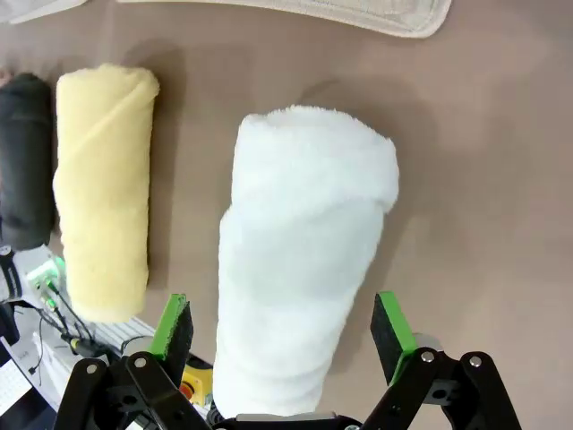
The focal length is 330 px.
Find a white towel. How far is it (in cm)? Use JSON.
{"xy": [300, 260], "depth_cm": 13.4}
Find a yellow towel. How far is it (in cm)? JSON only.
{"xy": [101, 192], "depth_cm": 20.1}
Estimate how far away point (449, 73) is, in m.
0.15
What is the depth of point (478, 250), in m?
0.18
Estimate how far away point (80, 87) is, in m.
0.17
